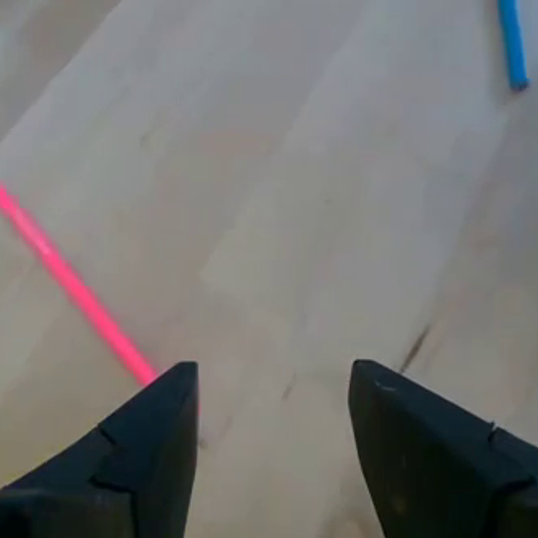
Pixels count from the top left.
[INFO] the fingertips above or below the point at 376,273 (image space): Below.
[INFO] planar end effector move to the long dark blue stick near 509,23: Right: 143 mm and up: 98 mm.
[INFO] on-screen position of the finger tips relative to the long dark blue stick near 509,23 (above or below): Below.
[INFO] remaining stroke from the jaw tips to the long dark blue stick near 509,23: 213 mm.
